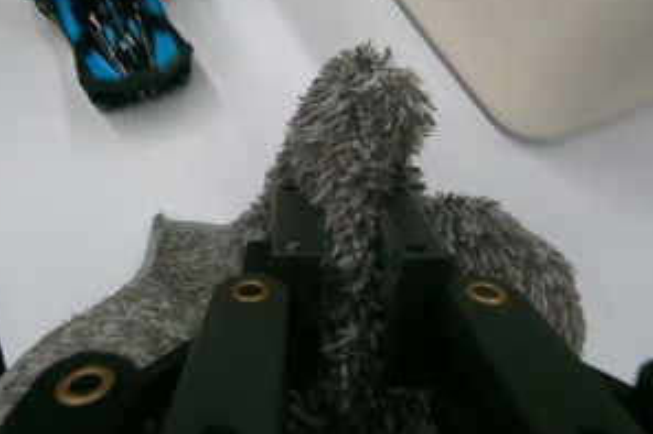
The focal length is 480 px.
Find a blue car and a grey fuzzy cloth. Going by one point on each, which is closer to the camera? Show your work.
Blue car: pixel (133, 51), depth ≈ 28.8 cm
Grey fuzzy cloth: pixel (360, 126), depth ≈ 9.7 cm
Compare the depths: 9.7 < 28.8
Closer: grey fuzzy cloth
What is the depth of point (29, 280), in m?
0.243
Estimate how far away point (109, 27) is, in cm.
29.5
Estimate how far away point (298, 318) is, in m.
0.078
